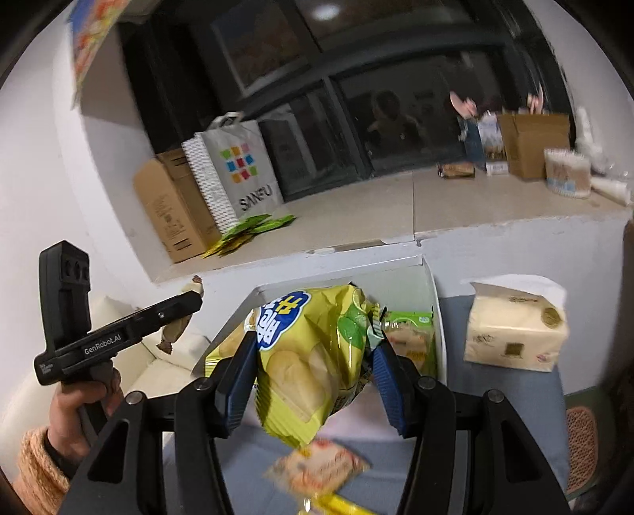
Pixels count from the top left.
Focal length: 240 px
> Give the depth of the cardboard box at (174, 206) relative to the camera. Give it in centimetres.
Close to 72 cm.
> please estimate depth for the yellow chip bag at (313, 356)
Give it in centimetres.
The depth is 10 cm.
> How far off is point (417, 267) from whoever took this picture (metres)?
Depth: 0.32 m.
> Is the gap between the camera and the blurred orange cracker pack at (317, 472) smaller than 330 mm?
yes
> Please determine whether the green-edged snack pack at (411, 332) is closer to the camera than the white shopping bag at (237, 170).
yes
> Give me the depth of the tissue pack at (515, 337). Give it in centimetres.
Approximately 19 cm.
